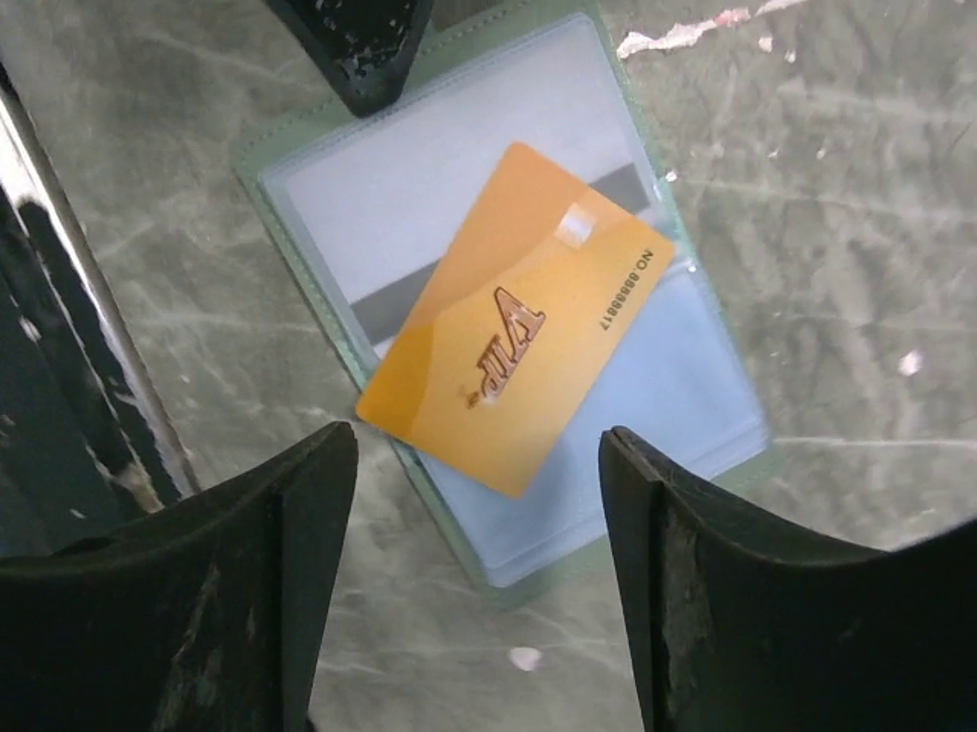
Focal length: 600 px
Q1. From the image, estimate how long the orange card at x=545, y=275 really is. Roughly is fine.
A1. It's 9 centimetres long.

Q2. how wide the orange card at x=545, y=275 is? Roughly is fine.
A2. Probably around 5 centimetres.

